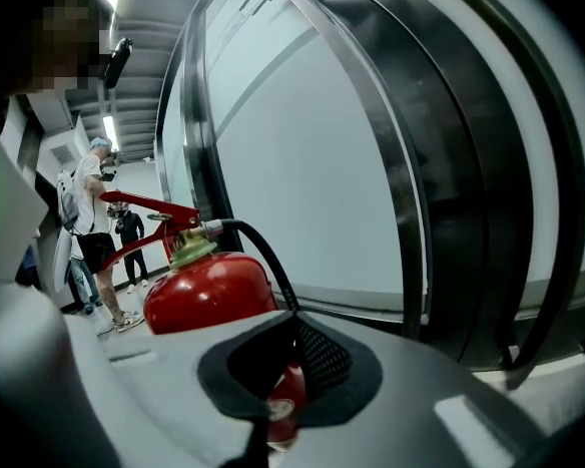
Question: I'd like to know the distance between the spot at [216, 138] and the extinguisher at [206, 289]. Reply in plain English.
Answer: About 27.8 in, straight-line.

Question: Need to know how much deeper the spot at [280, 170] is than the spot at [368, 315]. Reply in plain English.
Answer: That's about 3.0 in.

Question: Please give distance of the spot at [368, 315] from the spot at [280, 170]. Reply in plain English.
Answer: It comes to 16.4 in.

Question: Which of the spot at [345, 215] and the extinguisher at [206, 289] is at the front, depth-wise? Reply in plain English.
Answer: The extinguisher at [206, 289] is nearer the lens.

